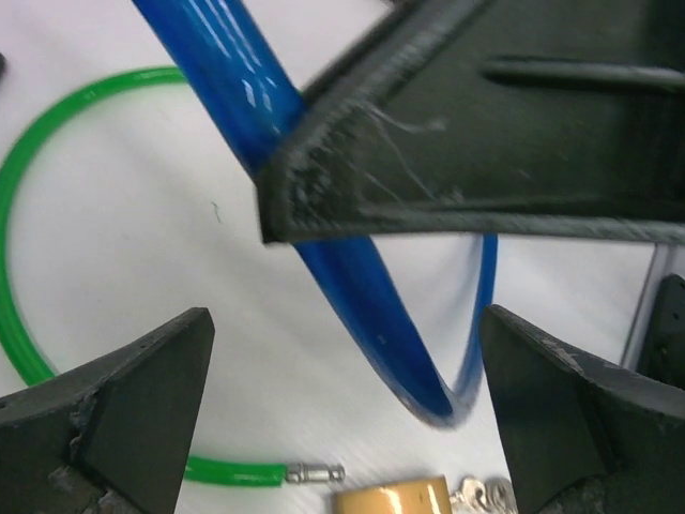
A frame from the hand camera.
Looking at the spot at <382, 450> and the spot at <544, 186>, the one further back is the spot at <382, 450>.
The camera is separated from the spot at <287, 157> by 0.062 meters.
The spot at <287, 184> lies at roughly 0.063 meters from the camera.
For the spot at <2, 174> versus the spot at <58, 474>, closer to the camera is the spot at <58, 474>.
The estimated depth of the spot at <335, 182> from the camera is 0.065 meters.
